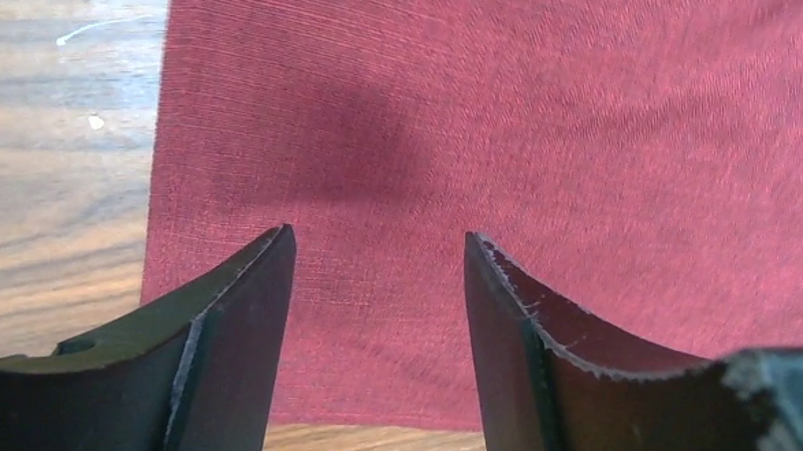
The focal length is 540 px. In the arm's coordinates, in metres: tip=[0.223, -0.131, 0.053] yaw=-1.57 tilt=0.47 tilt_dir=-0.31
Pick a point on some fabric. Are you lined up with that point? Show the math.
Fabric: at (549, 37)
Where the gripper would land: (363, 175)
Error right in the image ≈ 0.064 m
Error up in the image ≈ 0.047 m
Image right, in the arm's axes = (cos(yaw), sin(yaw)) = (cos(-1.57), sin(-1.57)) = (0.001, -1.000)
Image up, in the arm's axes = (-sin(yaw), cos(yaw)) = (1.000, 0.001)
Move = error right × image right + error up × image up = 0.064 × (0.001, -1.000) + 0.047 × (1.000, 0.001) = (0.047, -0.064) m
Goal = tip + move = (0.223, -0.131) + (0.047, -0.064) = (0.270, -0.195) m
Length of the move = √(0.047² + (-0.064)²) = 0.079 m
Lined up (within 0.02 m)? 0.079 ≥ 0.02, so no
